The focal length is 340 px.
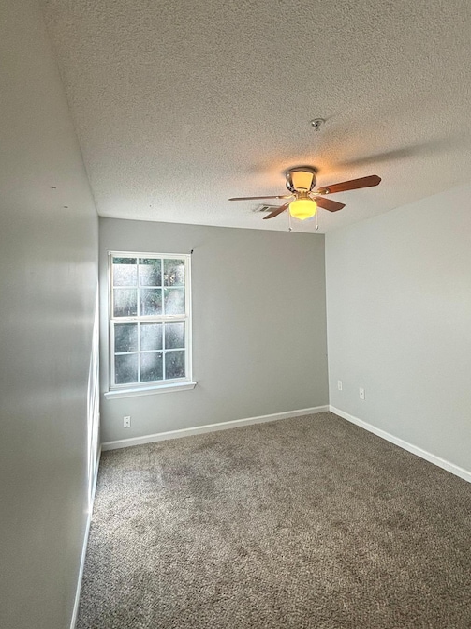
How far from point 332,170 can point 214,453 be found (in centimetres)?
291

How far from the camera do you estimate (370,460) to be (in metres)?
3.24

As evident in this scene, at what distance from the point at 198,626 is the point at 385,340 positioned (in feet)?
9.60

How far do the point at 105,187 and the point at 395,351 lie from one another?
3207 mm

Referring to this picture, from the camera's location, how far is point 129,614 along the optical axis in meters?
1.80

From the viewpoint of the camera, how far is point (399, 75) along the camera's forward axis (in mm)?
1344

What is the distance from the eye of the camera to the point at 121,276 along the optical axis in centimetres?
388

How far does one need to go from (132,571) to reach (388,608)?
1.40 metres

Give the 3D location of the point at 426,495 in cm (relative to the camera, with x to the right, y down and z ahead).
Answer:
(151, 141, 265)

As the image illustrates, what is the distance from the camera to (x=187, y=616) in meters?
1.77

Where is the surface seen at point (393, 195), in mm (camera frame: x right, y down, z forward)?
(1458, -1101, 2935)

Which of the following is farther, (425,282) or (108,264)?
(108,264)

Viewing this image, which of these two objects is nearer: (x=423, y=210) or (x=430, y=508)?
(x=430, y=508)

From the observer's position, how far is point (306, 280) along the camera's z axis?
4550 mm

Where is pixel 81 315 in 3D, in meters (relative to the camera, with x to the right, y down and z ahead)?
(-0.93, -0.01, 2.11)

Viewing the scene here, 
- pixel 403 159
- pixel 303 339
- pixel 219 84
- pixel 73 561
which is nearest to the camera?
pixel 219 84

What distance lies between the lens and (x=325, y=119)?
1.69 meters

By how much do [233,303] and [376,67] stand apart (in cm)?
312

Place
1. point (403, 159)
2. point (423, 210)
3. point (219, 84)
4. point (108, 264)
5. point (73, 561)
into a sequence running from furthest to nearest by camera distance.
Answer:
point (108, 264) > point (423, 210) > point (403, 159) > point (73, 561) > point (219, 84)

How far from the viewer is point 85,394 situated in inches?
88.9

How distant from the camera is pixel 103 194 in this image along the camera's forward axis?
2.92 m

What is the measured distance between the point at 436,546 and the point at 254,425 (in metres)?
2.40
